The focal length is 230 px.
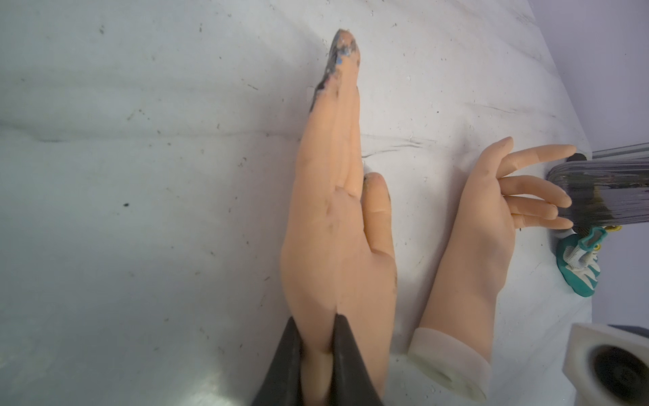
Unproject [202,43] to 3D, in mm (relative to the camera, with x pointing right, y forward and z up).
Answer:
(-57, 112, 72)

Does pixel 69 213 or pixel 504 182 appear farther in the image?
pixel 504 182

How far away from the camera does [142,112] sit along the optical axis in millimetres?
97

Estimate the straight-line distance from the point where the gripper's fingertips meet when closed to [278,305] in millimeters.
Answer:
37

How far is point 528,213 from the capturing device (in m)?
0.216

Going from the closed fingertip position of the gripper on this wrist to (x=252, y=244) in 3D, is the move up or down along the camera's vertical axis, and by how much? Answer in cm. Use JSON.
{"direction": "up", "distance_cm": 2.9}

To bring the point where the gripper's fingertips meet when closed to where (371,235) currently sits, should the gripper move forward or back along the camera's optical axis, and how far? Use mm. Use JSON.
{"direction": "forward", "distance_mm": 42}

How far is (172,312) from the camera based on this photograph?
0.100 metres

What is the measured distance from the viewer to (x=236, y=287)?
0.374 feet

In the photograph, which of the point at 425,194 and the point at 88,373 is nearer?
the point at 88,373

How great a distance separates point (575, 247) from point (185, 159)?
0.540 meters

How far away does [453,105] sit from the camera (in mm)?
236

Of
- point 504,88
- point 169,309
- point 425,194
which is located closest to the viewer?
point 169,309

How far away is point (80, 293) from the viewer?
3.34 inches

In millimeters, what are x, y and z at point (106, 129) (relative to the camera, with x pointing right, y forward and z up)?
(-85, 91, 26)

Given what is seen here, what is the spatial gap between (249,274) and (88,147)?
0.270 feet

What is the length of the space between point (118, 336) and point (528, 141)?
503 millimetres

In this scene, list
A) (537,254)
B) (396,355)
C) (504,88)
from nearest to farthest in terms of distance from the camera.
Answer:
(396,355) < (504,88) < (537,254)

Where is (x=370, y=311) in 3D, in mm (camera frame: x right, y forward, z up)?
(26, 115, -53)

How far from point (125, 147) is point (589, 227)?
22.56 inches

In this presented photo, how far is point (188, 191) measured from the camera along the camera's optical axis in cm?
10.5

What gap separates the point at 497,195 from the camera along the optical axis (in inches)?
7.76

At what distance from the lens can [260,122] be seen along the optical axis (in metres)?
0.125

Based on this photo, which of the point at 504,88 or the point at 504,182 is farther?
the point at 504,88

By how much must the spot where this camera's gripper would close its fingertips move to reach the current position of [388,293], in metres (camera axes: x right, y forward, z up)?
(0.038, 0.032, 0.001)

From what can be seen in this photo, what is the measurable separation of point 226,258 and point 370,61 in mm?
165

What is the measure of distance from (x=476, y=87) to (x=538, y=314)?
0.313m
